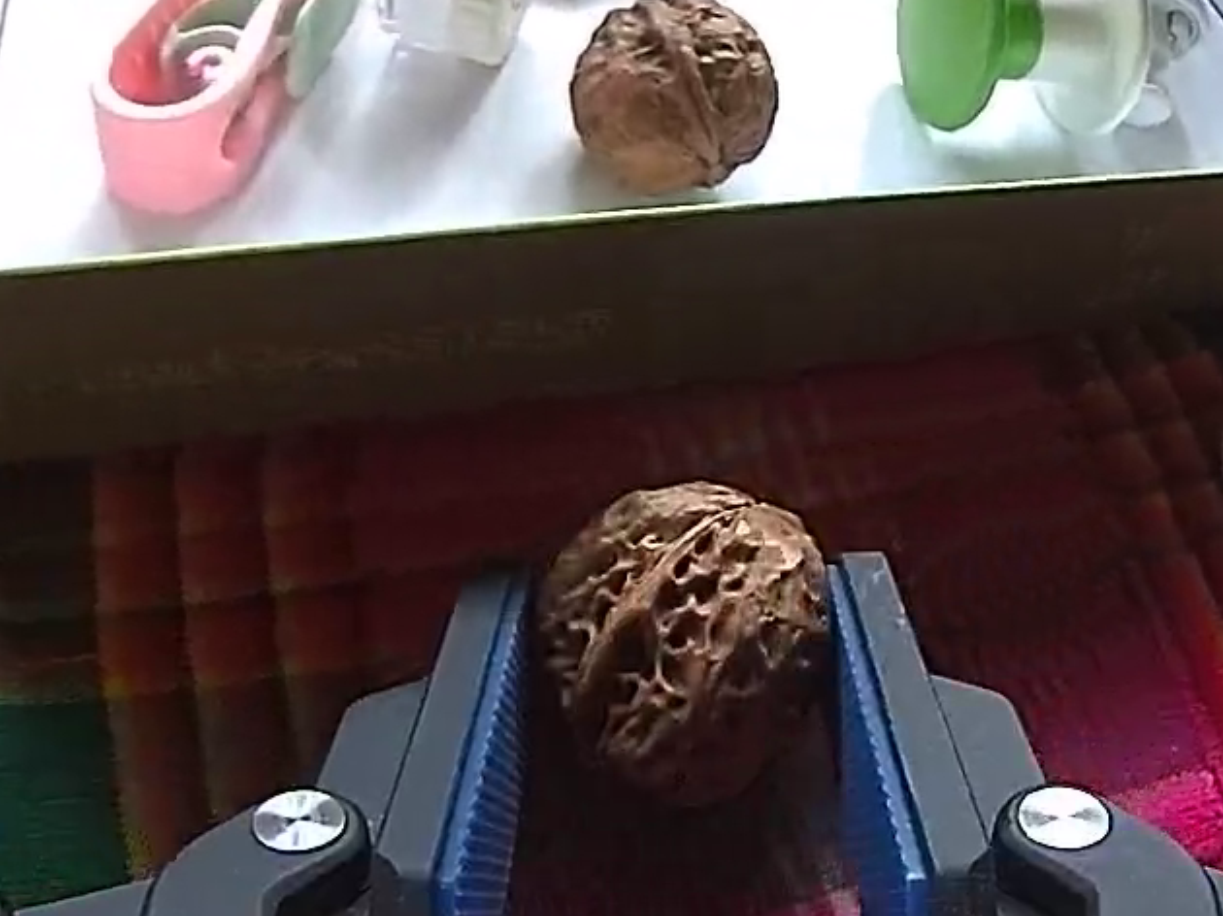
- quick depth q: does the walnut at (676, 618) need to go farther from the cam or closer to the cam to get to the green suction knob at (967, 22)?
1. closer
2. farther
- 2.
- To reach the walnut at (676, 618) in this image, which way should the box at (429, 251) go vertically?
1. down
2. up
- 1.
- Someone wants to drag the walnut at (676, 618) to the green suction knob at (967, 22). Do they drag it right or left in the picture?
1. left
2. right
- 2.
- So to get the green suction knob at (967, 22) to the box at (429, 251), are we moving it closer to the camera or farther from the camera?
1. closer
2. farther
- 1.
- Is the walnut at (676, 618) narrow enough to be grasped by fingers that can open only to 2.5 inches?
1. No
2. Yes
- 2.
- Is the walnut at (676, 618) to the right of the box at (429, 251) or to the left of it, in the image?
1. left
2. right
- 2.
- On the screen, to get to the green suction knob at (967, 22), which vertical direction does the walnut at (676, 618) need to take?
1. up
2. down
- 1.
